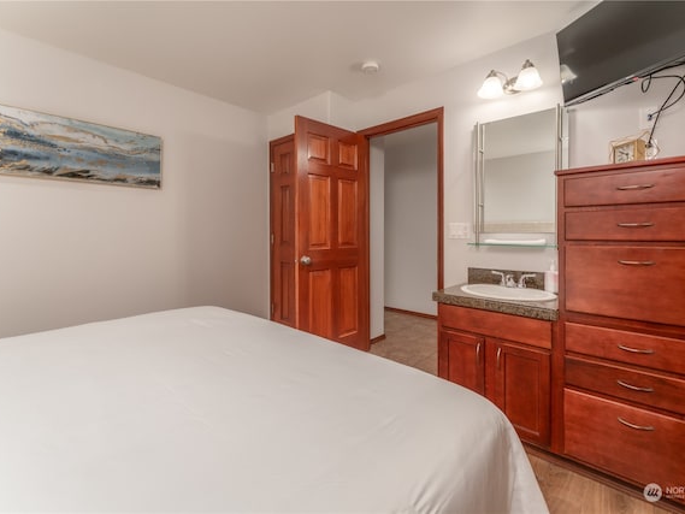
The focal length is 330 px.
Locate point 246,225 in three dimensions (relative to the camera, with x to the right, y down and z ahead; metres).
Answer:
(-1.03, -0.34, 3.54)

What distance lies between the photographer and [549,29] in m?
2.09

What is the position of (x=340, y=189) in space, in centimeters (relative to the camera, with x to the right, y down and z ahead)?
(-2, -62, 303)

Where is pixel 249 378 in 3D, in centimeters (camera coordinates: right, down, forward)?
(-29, 38, 102)

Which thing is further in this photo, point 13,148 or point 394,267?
point 394,267

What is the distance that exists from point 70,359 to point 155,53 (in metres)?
2.27

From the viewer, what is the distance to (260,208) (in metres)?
3.66

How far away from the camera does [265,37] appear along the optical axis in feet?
7.39

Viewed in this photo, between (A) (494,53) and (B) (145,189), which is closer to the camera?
(A) (494,53)

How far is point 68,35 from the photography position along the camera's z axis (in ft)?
7.37

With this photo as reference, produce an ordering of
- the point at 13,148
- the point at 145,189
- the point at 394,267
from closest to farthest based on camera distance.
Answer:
the point at 13,148 < the point at 145,189 < the point at 394,267

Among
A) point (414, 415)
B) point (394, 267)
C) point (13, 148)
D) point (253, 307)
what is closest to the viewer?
point (414, 415)

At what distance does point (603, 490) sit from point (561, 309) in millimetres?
852

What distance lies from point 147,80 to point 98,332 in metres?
2.32

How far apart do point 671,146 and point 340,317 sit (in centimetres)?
249

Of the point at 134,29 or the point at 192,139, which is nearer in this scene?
the point at 134,29

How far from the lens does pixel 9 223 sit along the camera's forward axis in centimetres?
223

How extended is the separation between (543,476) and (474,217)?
1.61 m

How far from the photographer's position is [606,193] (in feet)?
4.92

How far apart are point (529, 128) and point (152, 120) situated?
9.75 ft

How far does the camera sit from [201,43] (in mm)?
2332

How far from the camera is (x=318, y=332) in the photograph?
2.86 m

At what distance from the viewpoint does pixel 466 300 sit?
6.41ft
